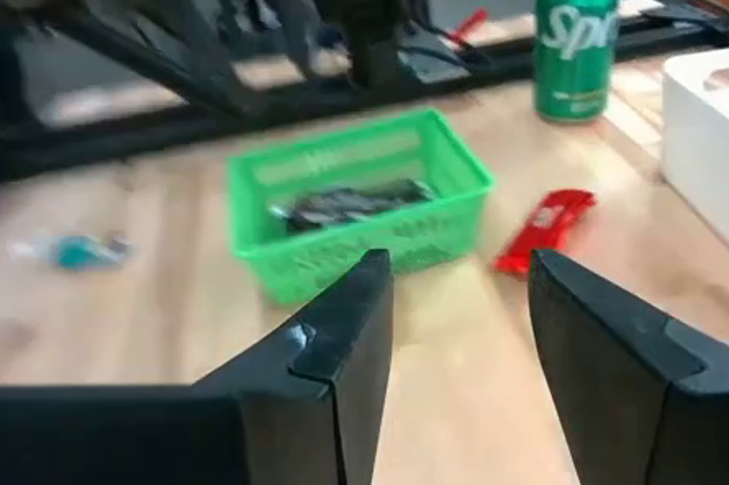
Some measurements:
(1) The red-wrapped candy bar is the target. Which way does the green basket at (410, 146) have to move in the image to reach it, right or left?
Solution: Right.
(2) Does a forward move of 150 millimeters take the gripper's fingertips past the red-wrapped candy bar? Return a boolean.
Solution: False
